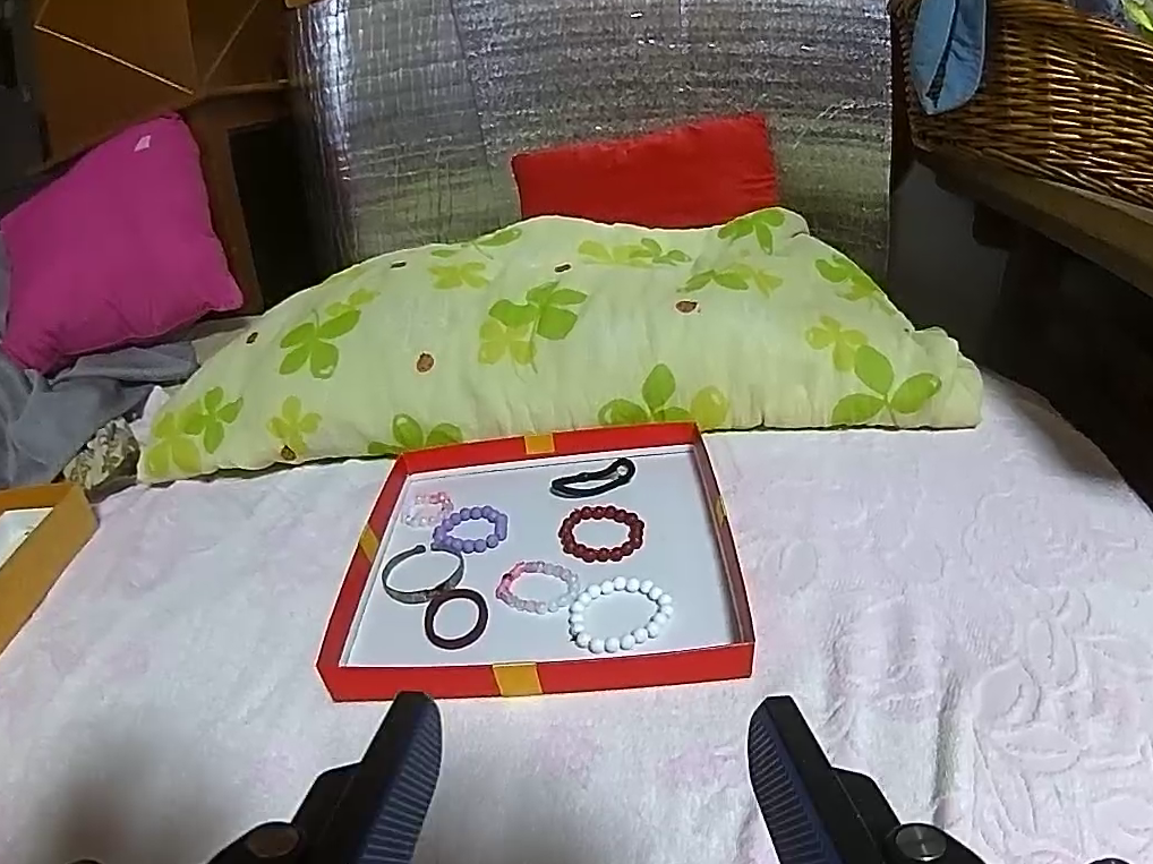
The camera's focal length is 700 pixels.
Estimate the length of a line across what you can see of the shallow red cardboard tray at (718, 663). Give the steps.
Physical size ≈ 28.0 cm
Edge pixels: (345, 577), (733, 549)
Size in the image = √((733 − 345)² + (577 − 549)²) = 389 px
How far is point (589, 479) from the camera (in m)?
0.576
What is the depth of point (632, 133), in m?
0.997
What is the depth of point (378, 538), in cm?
53.3
